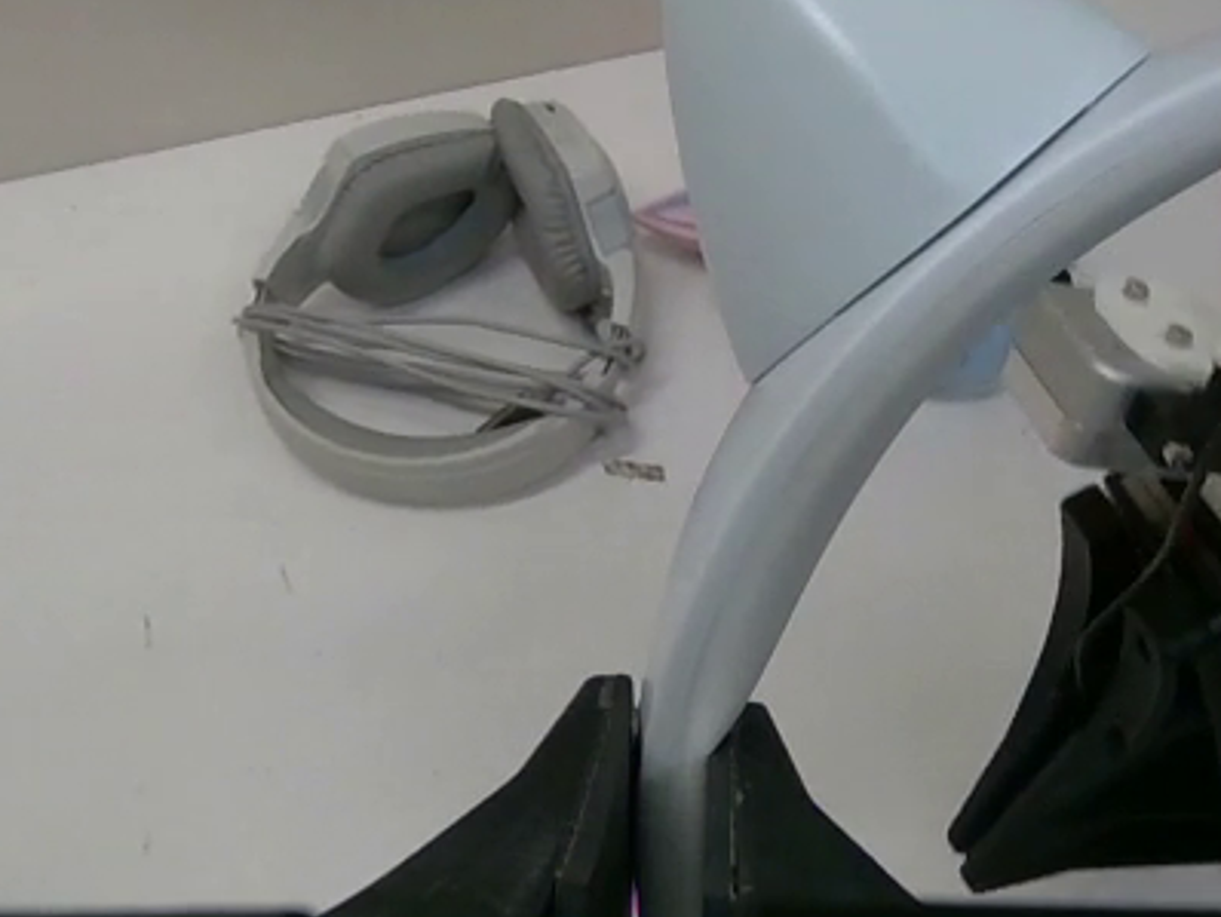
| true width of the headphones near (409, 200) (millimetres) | 189 |
